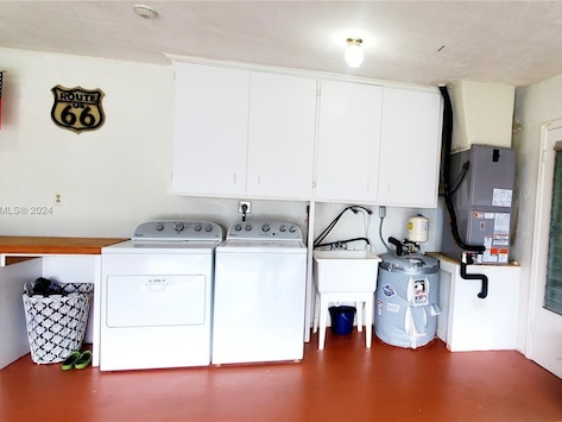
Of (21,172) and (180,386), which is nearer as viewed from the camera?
(180,386)

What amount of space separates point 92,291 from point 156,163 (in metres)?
1.25

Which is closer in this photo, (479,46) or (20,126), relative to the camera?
(479,46)

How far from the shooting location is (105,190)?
2.72 meters

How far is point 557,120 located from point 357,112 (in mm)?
1621

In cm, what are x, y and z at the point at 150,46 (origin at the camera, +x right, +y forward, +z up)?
(-103, 234, 129)

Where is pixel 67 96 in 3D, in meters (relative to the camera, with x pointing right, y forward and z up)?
(-1.89, 2.63, 1.01)

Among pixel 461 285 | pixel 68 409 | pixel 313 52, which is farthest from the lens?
pixel 461 285

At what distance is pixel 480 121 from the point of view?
8.90ft

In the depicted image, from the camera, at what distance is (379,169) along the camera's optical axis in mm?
2761

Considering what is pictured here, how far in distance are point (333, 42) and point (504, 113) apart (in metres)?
1.83

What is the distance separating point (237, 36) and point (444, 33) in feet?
4.54

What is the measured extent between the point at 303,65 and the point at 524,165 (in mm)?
2230

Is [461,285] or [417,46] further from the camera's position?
[461,285]

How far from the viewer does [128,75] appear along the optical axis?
2687 millimetres

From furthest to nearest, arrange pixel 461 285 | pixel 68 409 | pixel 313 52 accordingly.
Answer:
pixel 461 285 → pixel 313 52 → pixel 68 409

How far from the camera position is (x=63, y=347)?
7.62ft

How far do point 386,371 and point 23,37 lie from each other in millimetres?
3867

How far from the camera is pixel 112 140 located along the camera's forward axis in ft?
8.88

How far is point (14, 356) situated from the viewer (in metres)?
2.32

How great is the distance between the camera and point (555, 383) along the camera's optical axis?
228 centimetres

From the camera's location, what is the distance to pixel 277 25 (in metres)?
1.92

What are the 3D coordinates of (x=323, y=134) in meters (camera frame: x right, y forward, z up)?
(0.38, 2.65, 0.68)
